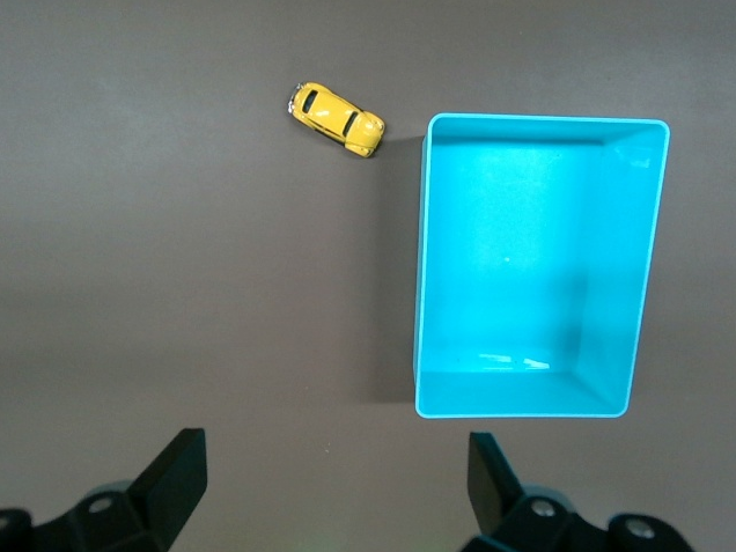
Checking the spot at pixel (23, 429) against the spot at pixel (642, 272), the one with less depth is the spot at pixel (642, 272).
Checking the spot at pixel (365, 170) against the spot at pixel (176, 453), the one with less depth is the spot at pixel (176, 453).
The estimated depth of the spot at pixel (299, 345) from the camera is 57.8 cm.
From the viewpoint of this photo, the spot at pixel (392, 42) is 51.0 cm away.
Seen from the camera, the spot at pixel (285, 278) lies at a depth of 56.0 cm.
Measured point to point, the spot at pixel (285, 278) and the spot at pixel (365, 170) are 16.5 cm apart.
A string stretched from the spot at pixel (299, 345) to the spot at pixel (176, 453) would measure 45.0 cm.
